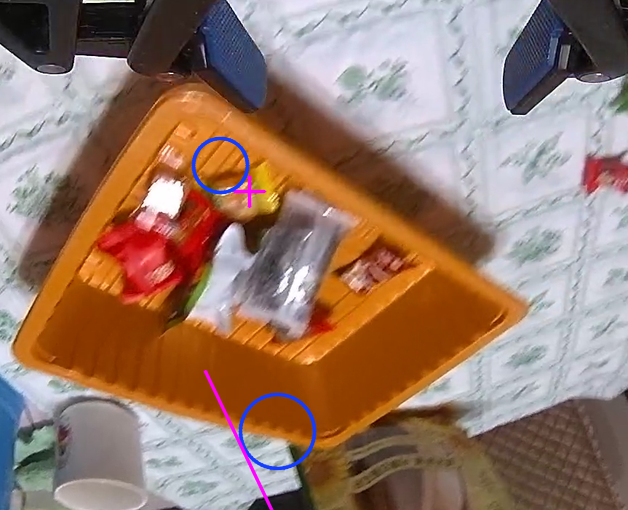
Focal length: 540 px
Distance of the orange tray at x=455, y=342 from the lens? roughly 38 cm
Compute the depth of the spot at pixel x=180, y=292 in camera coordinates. roughly 36 cm
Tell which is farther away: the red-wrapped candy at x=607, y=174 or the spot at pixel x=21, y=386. the spot at pixel x=21, y=386
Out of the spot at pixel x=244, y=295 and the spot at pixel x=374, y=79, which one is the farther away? the spot at pixel x=244, y=295
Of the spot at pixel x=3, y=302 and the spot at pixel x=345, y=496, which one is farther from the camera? the spot at pixel x=345, y=496
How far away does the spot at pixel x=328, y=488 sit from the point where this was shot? roughly 48 cm
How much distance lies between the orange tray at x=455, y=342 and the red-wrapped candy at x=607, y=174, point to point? roughly 16 cm
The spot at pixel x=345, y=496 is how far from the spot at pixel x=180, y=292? roughly 26 cm
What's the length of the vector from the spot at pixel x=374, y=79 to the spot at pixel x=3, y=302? roughly 30 cm
